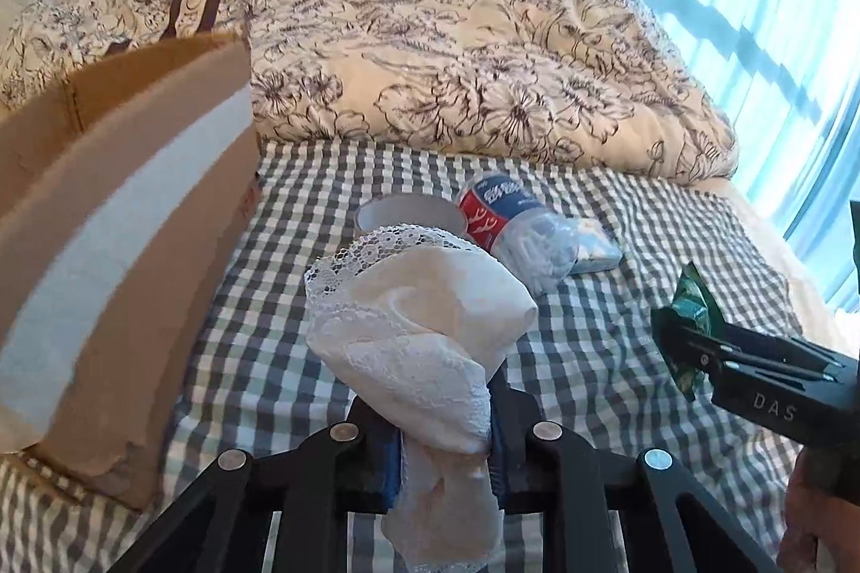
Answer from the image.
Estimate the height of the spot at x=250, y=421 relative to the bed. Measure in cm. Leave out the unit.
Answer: 0.0
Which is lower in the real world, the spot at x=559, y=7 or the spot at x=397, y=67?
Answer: spot at x=397, y=67
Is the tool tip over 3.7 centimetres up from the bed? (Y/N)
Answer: Y.
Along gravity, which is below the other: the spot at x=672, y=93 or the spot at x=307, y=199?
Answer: spot at x=307, y=199
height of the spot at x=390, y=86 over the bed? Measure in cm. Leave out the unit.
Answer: 7.4
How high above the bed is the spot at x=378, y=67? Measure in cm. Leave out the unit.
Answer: 8.9
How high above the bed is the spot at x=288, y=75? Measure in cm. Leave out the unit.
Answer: 7.8
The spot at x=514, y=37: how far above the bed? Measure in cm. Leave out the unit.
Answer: 13.4
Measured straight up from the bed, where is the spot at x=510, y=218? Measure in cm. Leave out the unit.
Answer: 5.1
